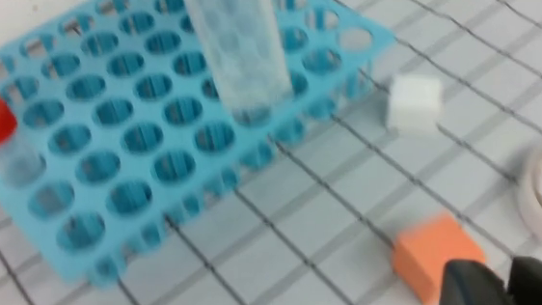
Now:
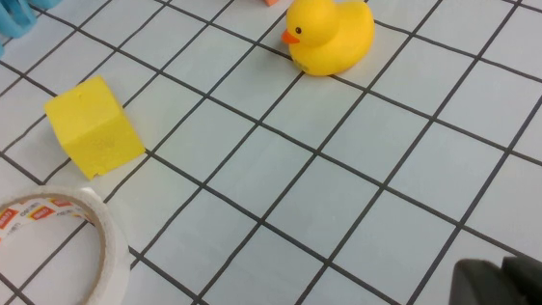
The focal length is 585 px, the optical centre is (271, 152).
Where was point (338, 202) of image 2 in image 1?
out of view
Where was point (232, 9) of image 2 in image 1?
[382, 301]
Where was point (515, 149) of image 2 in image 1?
out of view
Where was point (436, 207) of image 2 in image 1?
out of view
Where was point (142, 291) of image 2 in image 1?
out of view
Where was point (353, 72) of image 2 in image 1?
out of view
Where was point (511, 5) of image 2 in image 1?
out of view
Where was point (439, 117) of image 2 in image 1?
out of view
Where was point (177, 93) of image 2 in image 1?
out of view
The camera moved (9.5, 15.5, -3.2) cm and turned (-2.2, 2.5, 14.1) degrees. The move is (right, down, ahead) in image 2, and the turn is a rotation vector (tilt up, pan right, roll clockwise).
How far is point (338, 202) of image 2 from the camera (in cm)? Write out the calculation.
Match in image 1: out of view, so can't triangulate
Estimated depth ≈ 28.7 cm
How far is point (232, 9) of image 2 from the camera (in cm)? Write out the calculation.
Match in image 1: (382, 301)
Lens distortion: small
Corrected for the turn = (382, 301) rotated by (2.2, -2.5, -14.1) degrees = (385, 249)
Disparity in y = 249 − 9 = 240 px
Pixels from centre = 249 − 152 = 97 px
Depth = (focal length × move down − pixels from centre × move ahead) ÷ disparity = (585 × 15.5 − 97 × (-3.2)) ÷ 240 = (9067.5 − (-310.4)) ÷ 240 = 9377.9 ÷ 240 = 39.1 cm
